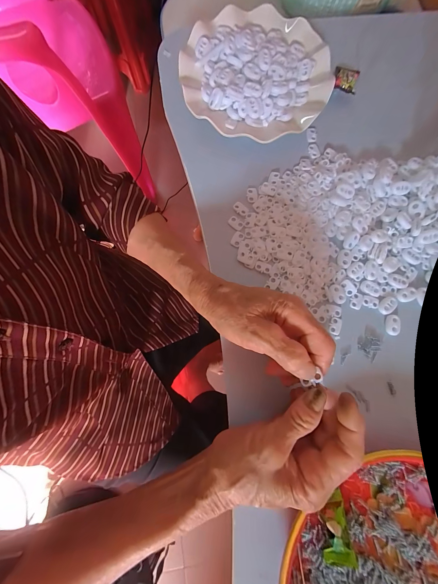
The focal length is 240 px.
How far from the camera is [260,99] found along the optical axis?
10.87 inches

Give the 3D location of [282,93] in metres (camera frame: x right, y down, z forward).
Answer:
(0.074, -0.232, 0.281)

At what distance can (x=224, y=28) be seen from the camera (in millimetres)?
299

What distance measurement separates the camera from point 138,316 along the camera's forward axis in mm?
400

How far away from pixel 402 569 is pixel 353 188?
36.8 centimetres

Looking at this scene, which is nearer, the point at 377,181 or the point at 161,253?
the point at 161,253

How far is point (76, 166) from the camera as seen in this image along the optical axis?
0.779 feet

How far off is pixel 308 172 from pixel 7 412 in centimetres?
38.6

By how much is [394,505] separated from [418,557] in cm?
4.1

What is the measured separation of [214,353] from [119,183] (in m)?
0.68

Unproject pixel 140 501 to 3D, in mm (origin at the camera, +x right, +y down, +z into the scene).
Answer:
(-66, 176, 201)

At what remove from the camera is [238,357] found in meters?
0.27

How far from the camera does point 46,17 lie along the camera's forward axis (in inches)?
30.45

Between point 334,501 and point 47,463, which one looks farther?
point 47,463

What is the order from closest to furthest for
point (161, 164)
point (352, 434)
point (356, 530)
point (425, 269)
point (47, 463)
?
point (352, 434) → point (356, 530) → point (425, 269) → point (47, 463) → point (161, 164)

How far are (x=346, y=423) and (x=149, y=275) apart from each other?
1.182 feet

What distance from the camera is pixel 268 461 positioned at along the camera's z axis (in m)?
0.17

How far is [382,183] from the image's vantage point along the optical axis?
10.79 inches

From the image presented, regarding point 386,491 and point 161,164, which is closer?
point 386,491

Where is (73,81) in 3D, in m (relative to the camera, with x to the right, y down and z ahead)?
(-0.335, -0.484, 0.550)

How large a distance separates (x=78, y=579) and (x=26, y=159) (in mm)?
316

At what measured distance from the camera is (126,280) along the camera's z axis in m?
0.39

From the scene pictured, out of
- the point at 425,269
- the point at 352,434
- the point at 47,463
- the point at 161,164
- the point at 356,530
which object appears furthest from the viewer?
the point at 161,164
